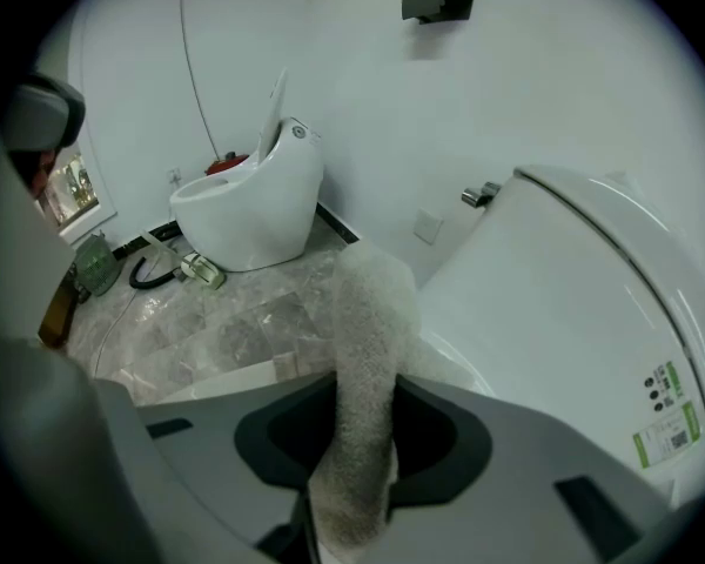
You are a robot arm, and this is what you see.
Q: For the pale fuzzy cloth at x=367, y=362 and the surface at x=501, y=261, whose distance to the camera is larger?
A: The surface at x=501, y=261
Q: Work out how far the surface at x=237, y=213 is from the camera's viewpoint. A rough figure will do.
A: 56 centimetres
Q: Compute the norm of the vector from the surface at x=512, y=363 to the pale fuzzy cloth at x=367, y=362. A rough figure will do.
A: 17 centimetres
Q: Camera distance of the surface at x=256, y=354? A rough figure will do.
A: 56 centimetres
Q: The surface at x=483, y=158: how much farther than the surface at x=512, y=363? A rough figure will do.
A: 18 centimetres
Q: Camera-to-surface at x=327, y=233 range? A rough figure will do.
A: 107 centimetres
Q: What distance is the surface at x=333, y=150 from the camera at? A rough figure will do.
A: 83 centimetres
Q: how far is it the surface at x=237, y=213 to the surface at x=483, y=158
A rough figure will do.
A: 77 centimetres
